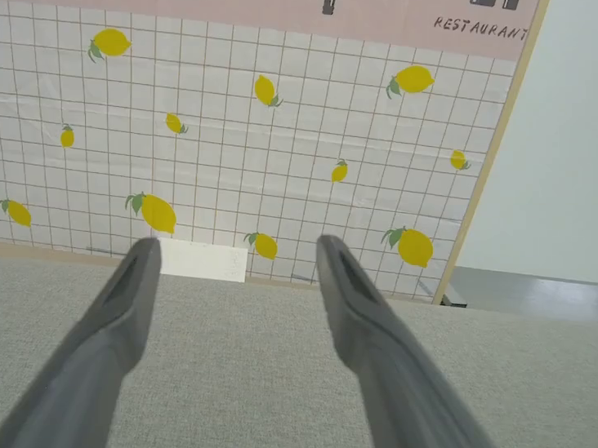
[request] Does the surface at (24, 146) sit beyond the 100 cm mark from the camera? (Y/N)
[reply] N.
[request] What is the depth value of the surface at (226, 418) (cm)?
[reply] 25.1 cm.
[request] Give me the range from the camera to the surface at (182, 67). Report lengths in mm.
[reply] I'd say 738 mm.
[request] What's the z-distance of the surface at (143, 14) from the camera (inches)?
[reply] Roughly 27.2 in from the viewpoint.
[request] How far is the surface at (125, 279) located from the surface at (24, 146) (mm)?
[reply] I'd say 890 mm.
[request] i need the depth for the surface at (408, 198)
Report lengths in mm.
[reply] Around 894 mm.
